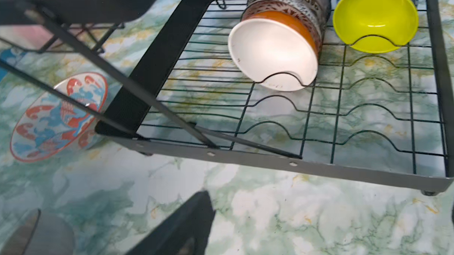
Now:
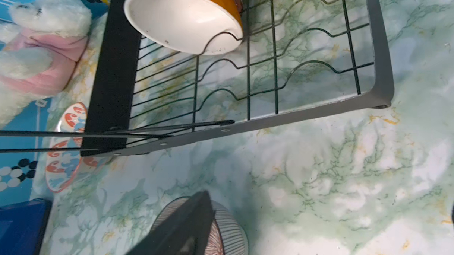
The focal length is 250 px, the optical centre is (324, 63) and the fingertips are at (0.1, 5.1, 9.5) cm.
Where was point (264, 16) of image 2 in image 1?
[324, 74]
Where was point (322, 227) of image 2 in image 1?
out of view
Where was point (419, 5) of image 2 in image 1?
out of view
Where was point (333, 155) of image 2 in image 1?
[371, 224]
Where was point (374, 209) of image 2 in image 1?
out of view
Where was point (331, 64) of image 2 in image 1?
[391, 141]
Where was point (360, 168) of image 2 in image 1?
[397, 244]
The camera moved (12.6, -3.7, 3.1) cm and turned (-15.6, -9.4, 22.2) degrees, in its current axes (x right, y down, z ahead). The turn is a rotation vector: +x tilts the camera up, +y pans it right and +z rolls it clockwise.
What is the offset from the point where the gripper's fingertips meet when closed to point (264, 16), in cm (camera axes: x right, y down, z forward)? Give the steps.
Same point in image 1: (324, 74)
Lens distortion: small
With the camera's turn undone = (324, 74) rotated by (15.6, 9.4, -22.2) degrees = (356, -3)
Shift in x = 356 - 264 = 92 px
Pixels from centre = 356 - 324 = 32 px
Depth = (focal length * move right - pixels from centre * move ahead) / shift = (250 * 12.6 - 32 * 3.1) / 92 = (3150 - 99.2) / 92 = 3050.8 / 92 = 33.2 cm
Right of the camera ≈ -8.1 cm
Down from the camera ≈ -5.9 cm
From the fingertips = (right, down, depth) - fingertips = (-8.1, -5.9, 33.2) - (0.1, 5.1, 9.5) = (-8.2, -11.0, 23.7) cm
Between the fingers? no
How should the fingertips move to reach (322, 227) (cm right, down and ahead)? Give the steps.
Same point in image 1: out of view, so can't triangulate
Depth by eye ≈ 22.9 cm
Right of the camera ≈ -0.2 cm
Down from the camera ≈ 14.1 cm
From the fingertips = (right, down, depth) - fingertips = (-0.2, 14.1, 22.9) - (0.1, 5.1, 9.5) = (-0.3, 9.0, 13.4) cm
Between the fingers? no
